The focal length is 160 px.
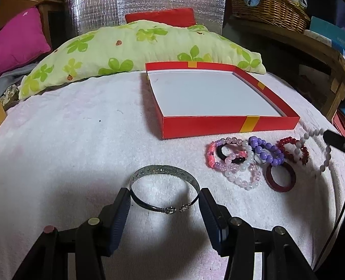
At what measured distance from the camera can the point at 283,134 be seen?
8.87 inches

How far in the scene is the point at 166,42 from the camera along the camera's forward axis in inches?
15.61

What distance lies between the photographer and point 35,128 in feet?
0.689

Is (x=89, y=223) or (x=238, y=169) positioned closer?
(x=89, y=223)

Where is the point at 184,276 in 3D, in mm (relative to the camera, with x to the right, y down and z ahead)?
(12, 109, 90)

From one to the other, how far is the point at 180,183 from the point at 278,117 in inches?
7.36

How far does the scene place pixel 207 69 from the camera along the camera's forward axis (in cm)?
40.4

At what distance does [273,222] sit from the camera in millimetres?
120

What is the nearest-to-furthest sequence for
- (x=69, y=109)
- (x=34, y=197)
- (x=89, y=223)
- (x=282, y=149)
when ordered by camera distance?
1. (x=89, y=223)
2. (x=34, y=197)
3. (x=282, y=149)
4. (x=69, y=109)

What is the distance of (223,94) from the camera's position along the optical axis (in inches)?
11.65

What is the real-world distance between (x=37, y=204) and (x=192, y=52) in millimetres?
504

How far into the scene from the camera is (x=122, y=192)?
107 mm

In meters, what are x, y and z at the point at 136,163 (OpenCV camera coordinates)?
(-0.040, 0.026, 0.170)

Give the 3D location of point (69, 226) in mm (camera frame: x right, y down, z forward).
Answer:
(-97, 81, 108)

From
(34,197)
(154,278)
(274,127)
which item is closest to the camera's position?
(154,278)

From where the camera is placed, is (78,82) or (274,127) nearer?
(274,127)

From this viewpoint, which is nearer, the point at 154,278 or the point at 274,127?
the point at 154,278

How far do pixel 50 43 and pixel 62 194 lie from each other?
3.051 ft

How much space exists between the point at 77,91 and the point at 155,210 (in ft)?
1.119

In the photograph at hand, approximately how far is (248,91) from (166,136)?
26.7 cm

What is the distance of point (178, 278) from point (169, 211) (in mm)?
63

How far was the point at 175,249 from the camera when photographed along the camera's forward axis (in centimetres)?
10.7

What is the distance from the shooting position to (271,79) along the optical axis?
499 millimetres
